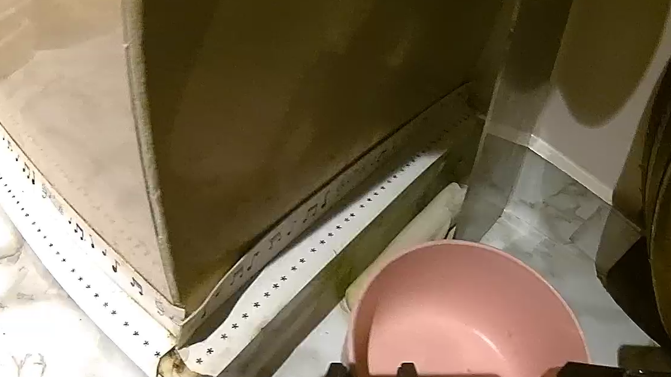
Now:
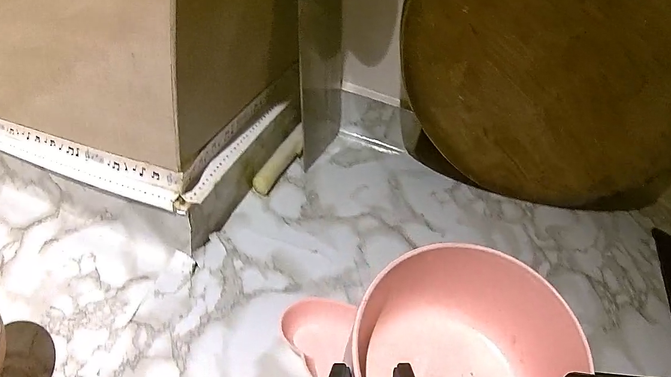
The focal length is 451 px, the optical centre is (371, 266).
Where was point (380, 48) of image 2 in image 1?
[608, 101]
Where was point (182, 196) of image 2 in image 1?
[181, 352]
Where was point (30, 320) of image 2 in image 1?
out of view
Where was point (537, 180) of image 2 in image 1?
out of view
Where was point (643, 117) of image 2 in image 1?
out of view
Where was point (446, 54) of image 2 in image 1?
out of view
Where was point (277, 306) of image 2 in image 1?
out of view
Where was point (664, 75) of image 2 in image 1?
out of view
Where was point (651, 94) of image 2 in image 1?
out of view
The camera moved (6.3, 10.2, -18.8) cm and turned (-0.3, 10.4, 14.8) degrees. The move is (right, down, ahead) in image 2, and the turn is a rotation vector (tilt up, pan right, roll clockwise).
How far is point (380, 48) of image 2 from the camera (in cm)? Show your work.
Same point in image 1: (608, 101)
Lens distortion: too large to triangulate
Depth by eye ~ 44.4 cm
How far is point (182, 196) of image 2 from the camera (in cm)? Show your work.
Same point in image 1: (181, 352)
Lens distortion: too large to triangulate
Depth by eye ~ 32.1 cm
